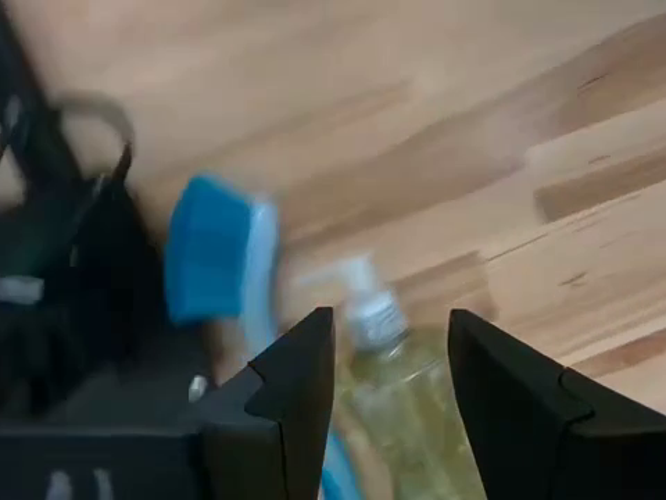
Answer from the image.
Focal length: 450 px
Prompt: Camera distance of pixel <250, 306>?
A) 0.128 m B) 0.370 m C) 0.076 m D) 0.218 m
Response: D) 0.218 m

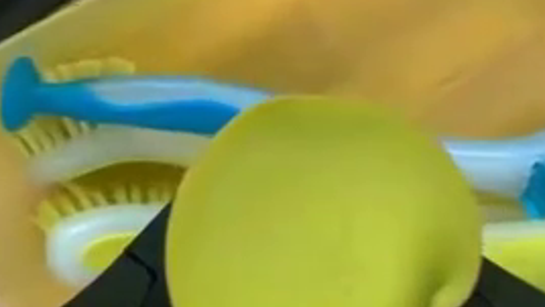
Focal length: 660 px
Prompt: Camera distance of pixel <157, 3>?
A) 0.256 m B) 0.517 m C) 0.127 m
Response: A) 0.256 m

